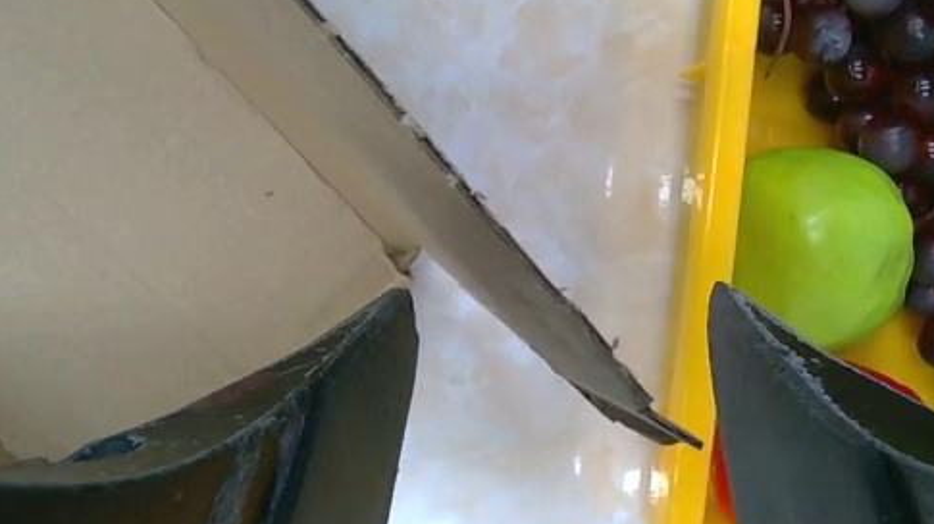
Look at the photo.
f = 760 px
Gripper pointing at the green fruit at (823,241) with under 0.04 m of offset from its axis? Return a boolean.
False

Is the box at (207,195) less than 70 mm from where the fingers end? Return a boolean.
False

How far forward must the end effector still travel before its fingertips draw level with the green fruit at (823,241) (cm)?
5.9 cm forward.

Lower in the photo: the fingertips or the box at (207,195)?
The fingertips.

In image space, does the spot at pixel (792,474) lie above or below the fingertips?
Below.

